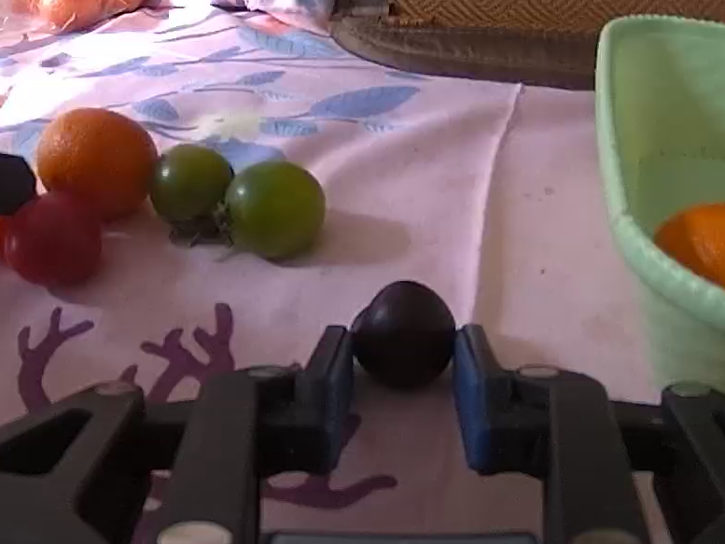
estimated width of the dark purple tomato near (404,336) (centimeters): 2
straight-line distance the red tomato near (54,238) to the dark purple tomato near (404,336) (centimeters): 11
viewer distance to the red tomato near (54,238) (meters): 0.18
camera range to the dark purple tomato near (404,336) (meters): 0.13
